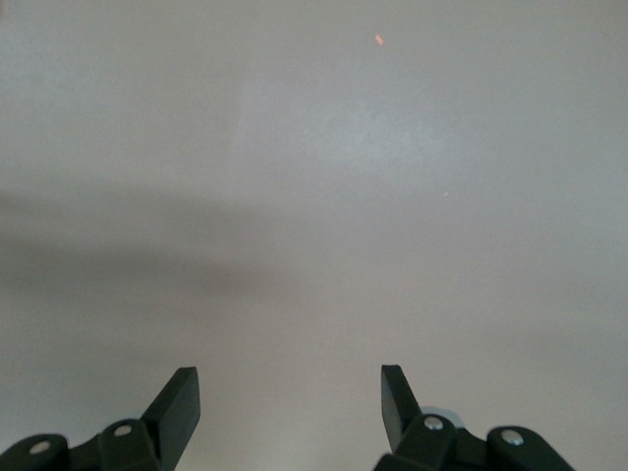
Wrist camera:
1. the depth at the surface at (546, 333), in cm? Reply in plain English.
The camera is separated from the surface at (546, 333) by 51.3 centimeters.
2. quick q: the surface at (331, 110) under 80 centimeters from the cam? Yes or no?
Yes
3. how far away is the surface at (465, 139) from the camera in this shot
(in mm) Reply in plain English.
The surface at (465, 139) appears at a camera distance of 464 millimeters.
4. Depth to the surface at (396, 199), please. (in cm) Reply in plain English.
The distance between the lens and the surface at (396, 199) is 47.2 centimeters.
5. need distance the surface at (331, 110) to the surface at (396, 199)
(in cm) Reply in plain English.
The 3D distance between the surface at (331, 110) and the surface at (396, 199) comes to 12.9 centimeters.
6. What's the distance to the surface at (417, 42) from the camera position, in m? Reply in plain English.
The camera is separated from the surface at (417, 42) by 0.442 meters.
